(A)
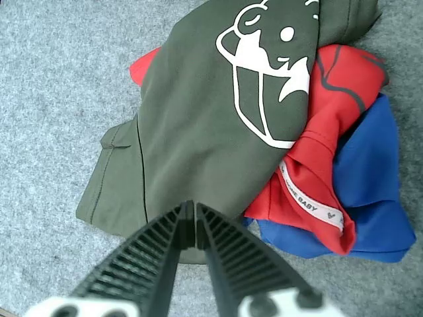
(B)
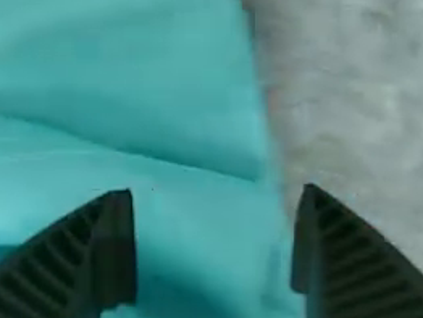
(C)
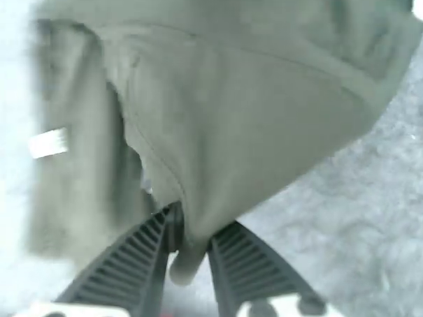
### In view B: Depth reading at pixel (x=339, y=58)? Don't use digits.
Sixteen centimetres

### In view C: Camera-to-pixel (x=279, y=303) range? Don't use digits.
Seven centimetres

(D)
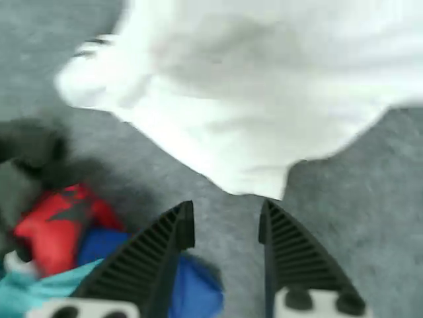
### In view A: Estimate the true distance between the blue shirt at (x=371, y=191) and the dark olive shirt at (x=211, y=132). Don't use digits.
Twelve centimetres

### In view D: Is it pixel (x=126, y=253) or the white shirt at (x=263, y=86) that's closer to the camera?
Pixel (x=126, y=253)

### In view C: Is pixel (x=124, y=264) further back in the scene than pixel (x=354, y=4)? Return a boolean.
False

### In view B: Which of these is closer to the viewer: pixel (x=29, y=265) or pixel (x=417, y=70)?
Pixel (x=29, y=265)

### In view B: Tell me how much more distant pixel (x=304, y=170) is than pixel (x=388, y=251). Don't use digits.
Six centimetres

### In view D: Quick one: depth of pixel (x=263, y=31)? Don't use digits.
Twenty-two centimetres

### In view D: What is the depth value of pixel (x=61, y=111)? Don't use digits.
Twenty-four centimetres

